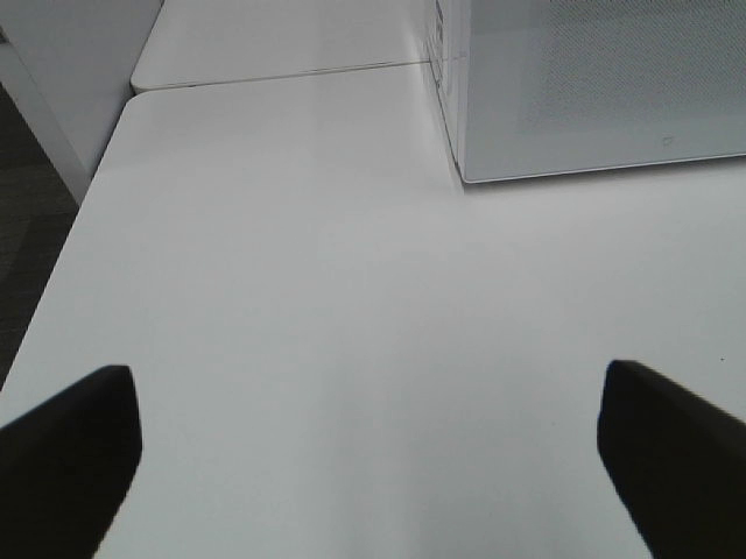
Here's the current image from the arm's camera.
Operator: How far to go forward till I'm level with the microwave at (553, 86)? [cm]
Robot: 37.2 cm
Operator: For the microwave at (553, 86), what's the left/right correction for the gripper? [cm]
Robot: 15.0 cm right
